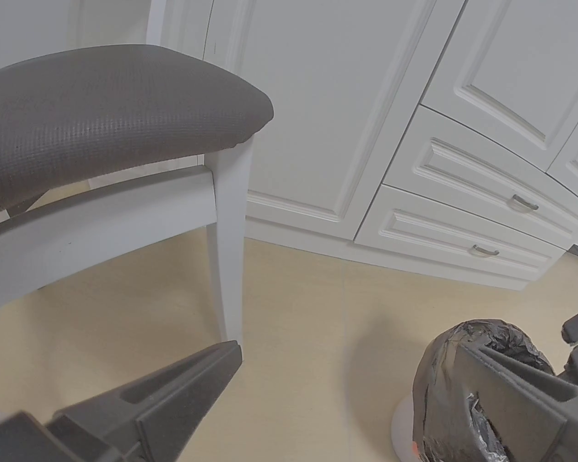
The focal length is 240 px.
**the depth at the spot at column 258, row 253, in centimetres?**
The depth is 62.6 centimetres.

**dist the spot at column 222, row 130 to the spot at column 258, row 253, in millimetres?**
The distance is about 527 millimetres.

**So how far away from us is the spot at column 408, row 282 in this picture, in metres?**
0.627 metres or so.

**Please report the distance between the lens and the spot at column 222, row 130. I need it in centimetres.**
I'd say 11.2 centimetres.

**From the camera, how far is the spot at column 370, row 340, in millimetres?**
Estimated at 481 millimetres.

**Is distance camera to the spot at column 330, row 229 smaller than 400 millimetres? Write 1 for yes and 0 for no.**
0

